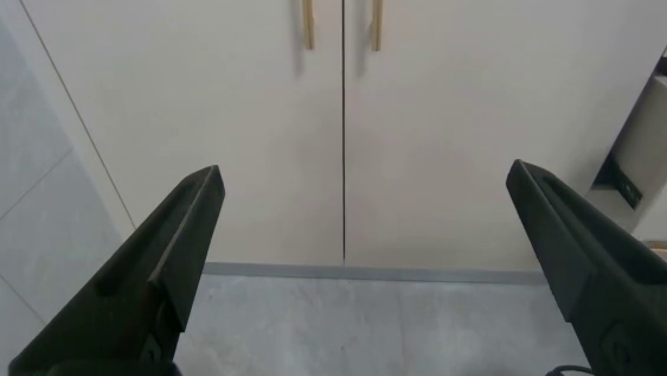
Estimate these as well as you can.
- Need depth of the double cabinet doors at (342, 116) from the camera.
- ~21.6 inches.
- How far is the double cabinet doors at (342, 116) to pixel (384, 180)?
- ~5.3 inches.
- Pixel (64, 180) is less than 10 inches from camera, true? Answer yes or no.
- No.
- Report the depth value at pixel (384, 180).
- ~24.4 inches.
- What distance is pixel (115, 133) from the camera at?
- ~23.2 inches.
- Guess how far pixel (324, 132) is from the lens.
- ~22.4 inches.
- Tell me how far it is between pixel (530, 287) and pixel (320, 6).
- ~29.0 inches.
